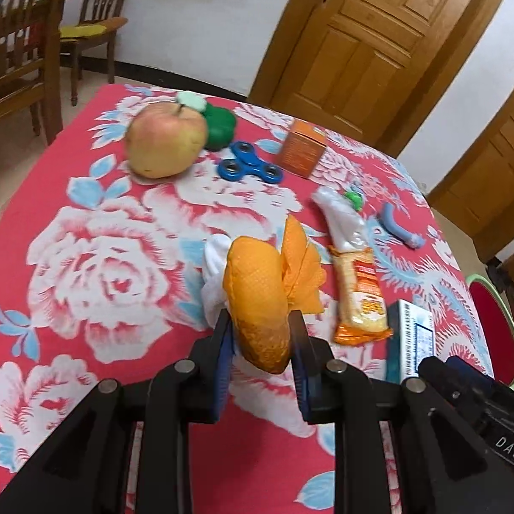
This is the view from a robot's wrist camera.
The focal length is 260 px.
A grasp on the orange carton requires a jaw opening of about 4.4 cm.
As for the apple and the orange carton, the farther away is the orange carton.
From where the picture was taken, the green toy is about 26.4 cm away.
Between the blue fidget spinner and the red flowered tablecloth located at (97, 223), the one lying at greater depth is the blue fidget spinner.
